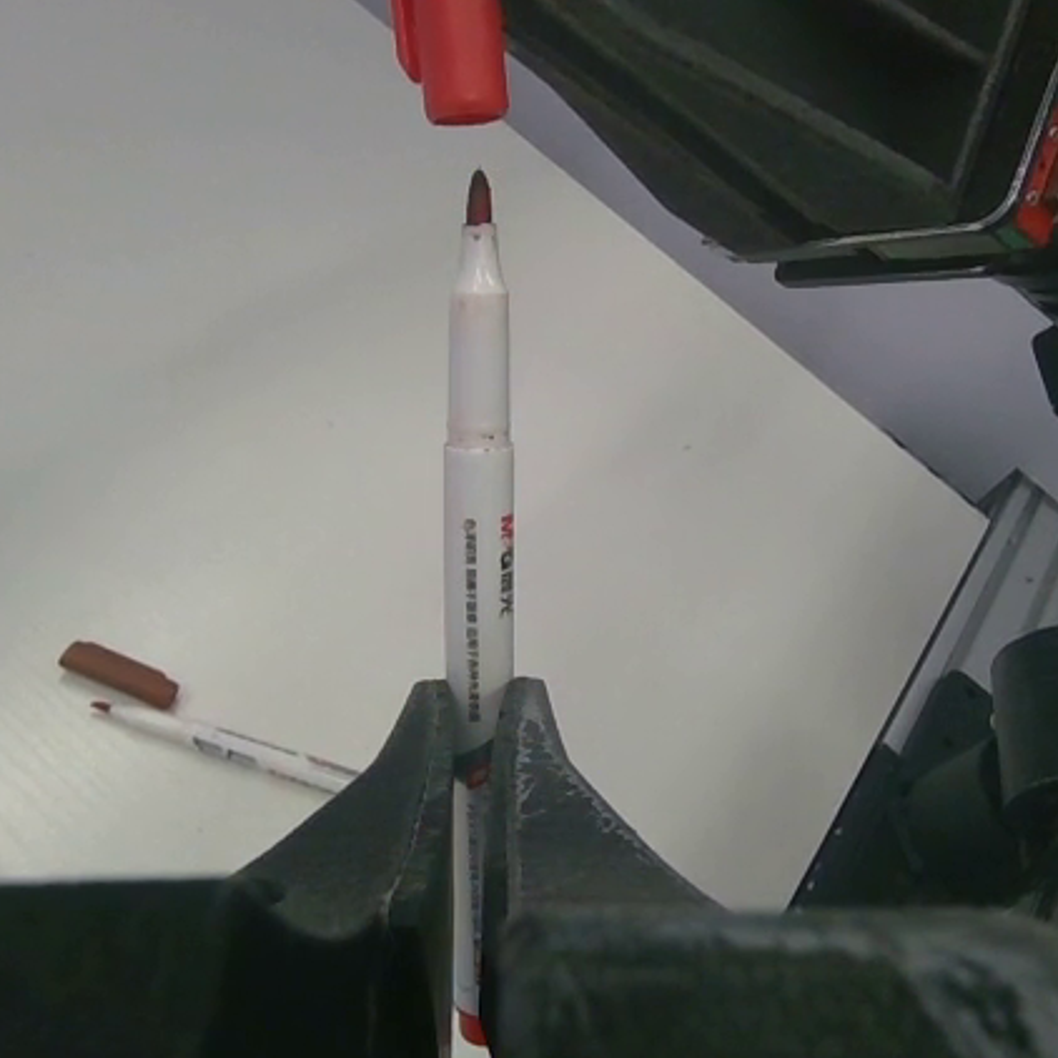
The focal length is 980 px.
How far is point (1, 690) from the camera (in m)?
0.34
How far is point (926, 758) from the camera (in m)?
0.47
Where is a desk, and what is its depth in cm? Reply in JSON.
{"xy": [26, 304], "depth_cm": 44.1}
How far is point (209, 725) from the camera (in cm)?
35.8
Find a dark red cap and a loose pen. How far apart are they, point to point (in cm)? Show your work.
Dark red cap: pixel (124, 673), depth ≈ 35.6 cm
Loose pen: pixel (226, 745), depth ≈ 35.6 cm
Offset across the image ≈ 4.6 cm
Depth offset = 35.6 - 35.6 = 0.0 cm
Distance = √(offset across the image² + depth offset²) = √(4.6² + 0.0²) = 4.6 cm
